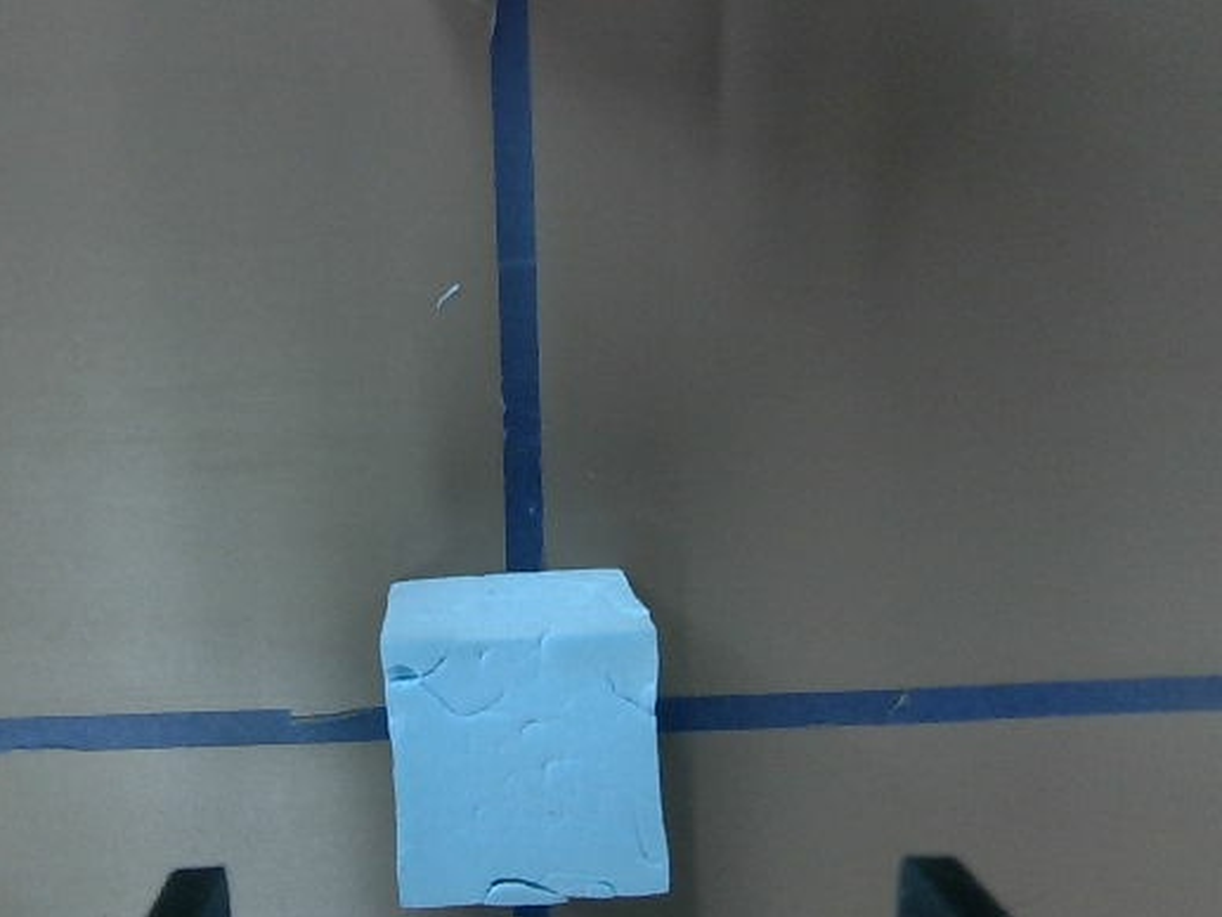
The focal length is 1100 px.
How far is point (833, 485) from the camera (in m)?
0.287
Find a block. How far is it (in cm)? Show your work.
Position in the image: (521, 672)
Endpoints: (394, 747), (656, 731)
Apparent size = sqrt((656 - 394)^2 + (747 - 731)^2) = 262 px
Physical size ≈ 5.6 cm
Depth = focal length * physical size / apparent size = 1100 * 5.6 / 262 = 23.5 cm
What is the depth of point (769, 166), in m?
0.275
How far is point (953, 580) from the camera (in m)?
0.291
